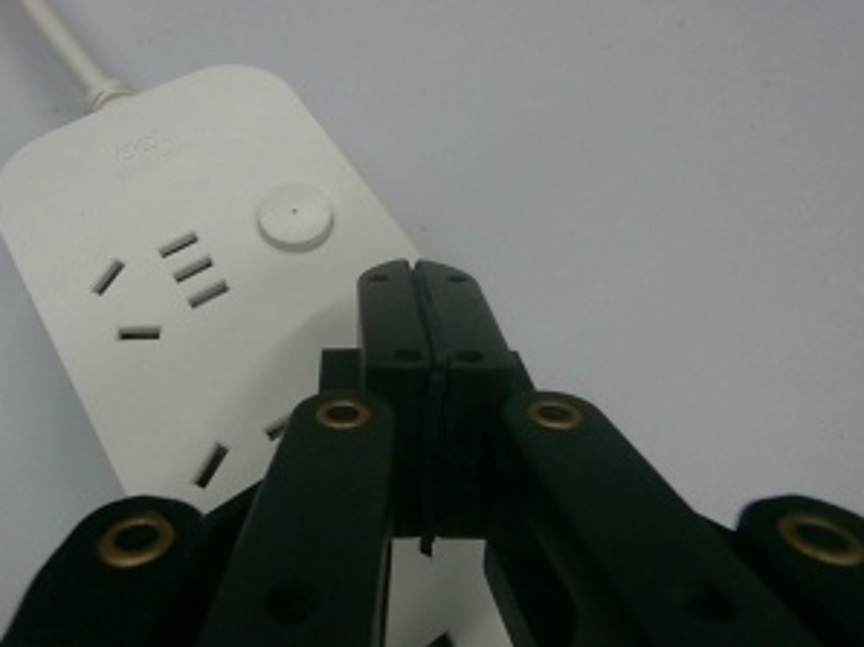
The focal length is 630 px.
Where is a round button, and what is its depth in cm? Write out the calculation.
Position in the image: (297, 219)
Opposite edges: (259, 216), (331, 216)
Span in pixels = 331 - 259 = 72 px
Physical span ≈ 1.4 cm
Distance from the camera = focal length × physical span / span in pixels = 630 × 1.4 / 72 = 12.2 cm
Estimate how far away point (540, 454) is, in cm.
6.9
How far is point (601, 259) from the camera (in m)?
0.158
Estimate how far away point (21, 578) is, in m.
0.123
